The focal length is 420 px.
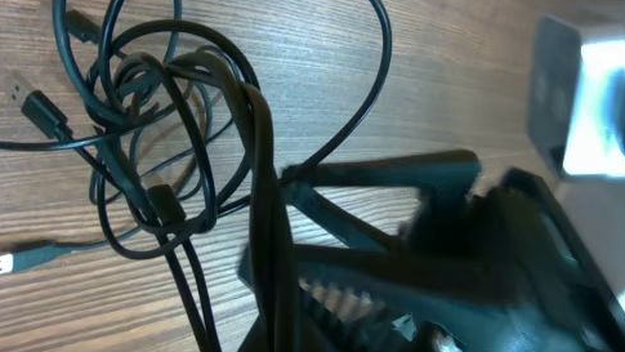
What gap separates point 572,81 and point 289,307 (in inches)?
3.82

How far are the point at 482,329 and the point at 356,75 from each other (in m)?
0.310

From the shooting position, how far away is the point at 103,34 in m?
0.229

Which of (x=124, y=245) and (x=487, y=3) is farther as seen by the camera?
(x=487, y=3)

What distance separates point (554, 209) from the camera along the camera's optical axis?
151 mm

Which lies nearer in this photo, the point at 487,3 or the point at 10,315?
the point at 10,315

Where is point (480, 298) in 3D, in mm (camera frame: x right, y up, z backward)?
(40, -30, -102)

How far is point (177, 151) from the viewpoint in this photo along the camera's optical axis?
29.7 cm

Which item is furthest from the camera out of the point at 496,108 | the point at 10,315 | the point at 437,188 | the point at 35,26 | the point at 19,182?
the point at 496,108

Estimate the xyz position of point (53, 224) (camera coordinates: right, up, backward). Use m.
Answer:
(-0.168, -0.032, -0.260)

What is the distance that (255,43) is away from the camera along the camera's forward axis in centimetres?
30.5

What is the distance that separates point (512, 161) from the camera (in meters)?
0.676

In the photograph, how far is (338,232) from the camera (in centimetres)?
18.3

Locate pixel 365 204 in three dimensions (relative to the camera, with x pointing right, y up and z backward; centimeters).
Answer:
(5.8, -3.2, -47.1)

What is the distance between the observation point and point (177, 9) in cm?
25.9

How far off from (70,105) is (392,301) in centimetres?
22.2

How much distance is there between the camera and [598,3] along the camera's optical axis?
646mm

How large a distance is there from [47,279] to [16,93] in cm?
12.7

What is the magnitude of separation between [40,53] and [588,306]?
10.51 inches

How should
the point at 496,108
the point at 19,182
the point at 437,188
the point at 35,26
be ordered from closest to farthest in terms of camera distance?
the point at 437,188, the point at 35,26, the point at 19,182, the point at 496,108

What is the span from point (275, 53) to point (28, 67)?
164 millimetres

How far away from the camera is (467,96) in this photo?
0.516 metres

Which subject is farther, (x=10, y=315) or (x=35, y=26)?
(x=10, y=315)
